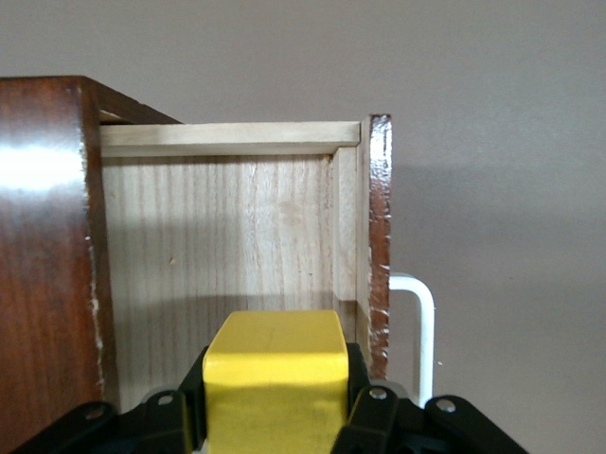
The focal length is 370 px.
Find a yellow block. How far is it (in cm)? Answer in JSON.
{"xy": [275, 376], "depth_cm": 12.4}
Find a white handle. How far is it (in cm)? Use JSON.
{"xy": [423, 326], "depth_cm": 20.0}
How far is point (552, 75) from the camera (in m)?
0.319
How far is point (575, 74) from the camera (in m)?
0.319
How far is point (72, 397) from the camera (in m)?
0.143
